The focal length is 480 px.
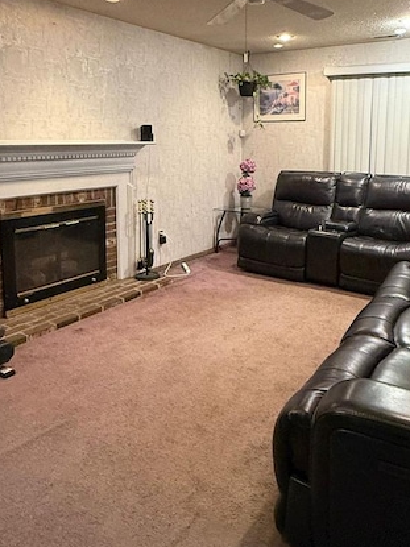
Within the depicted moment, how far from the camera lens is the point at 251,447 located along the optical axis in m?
2.27

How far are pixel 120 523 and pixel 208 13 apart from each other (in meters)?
3.43

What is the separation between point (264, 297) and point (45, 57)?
2.63 meters

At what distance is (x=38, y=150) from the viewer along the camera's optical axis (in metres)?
3.48

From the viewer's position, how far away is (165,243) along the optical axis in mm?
4887

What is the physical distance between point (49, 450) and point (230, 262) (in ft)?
10.6

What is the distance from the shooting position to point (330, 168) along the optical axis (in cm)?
530

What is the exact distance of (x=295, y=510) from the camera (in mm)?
1713

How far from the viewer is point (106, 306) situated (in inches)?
154

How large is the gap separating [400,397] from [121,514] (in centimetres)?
113

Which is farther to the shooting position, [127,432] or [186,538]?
[127,432]

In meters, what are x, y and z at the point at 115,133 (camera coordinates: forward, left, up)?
(4.17, 0.79, 1.27)

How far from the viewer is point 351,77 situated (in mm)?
4851

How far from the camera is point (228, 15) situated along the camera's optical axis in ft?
8.69

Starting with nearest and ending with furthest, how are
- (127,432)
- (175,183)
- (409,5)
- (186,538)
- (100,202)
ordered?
(186,538) < (127,432) < (409,5) < (100,202) < (175,183)

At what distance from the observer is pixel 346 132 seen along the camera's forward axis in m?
5.07

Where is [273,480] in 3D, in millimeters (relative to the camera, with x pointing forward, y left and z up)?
(2082, -290, -819)

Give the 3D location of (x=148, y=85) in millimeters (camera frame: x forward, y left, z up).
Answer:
(4341, 533, 1812)

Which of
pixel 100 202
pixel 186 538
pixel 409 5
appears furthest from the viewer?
pixel 100 202

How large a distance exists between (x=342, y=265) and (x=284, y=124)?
2.10 m

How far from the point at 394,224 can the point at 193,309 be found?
6.96 ft

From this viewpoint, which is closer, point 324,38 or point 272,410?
point 272,410

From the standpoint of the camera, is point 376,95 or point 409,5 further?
point 376,95
